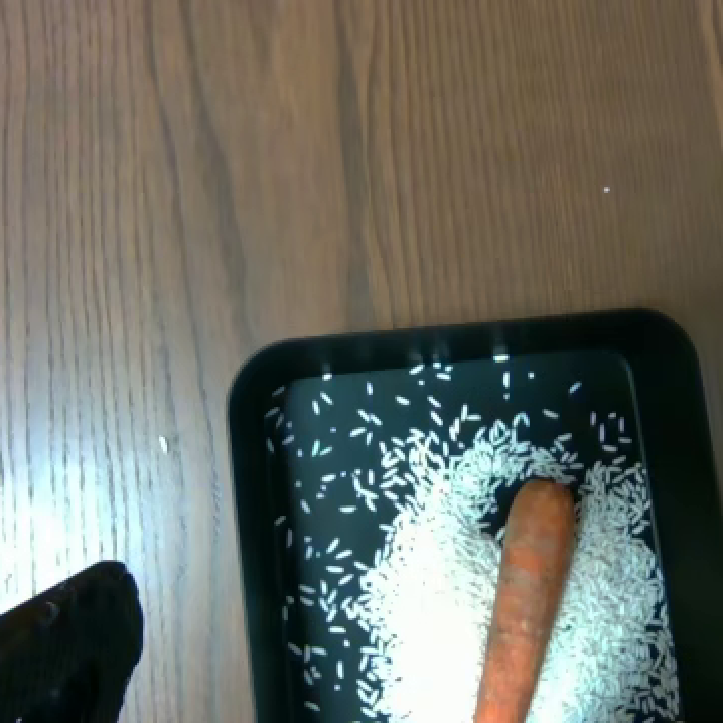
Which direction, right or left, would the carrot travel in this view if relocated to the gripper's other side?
Left.
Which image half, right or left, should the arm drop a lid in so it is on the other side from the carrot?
Left.
